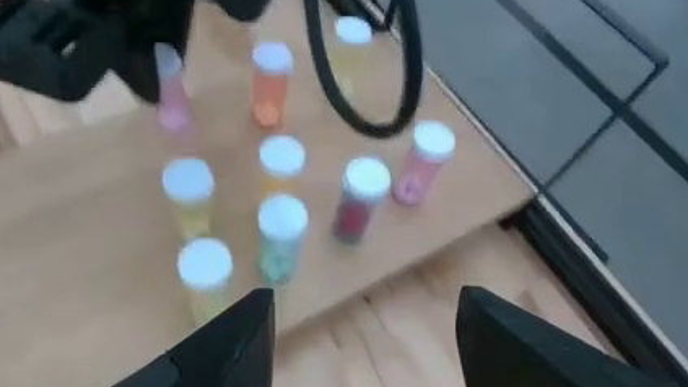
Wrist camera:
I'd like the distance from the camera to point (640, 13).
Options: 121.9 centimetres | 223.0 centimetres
223.0 centimetres
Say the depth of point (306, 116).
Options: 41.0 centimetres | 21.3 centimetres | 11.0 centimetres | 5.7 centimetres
41.0 centimetres
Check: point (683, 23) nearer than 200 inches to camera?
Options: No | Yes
Yes
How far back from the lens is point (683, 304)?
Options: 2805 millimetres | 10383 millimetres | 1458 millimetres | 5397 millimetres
1458 millimetres
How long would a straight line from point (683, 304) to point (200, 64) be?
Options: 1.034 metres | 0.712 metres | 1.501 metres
1.501 metres
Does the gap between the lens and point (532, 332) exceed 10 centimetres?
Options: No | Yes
No
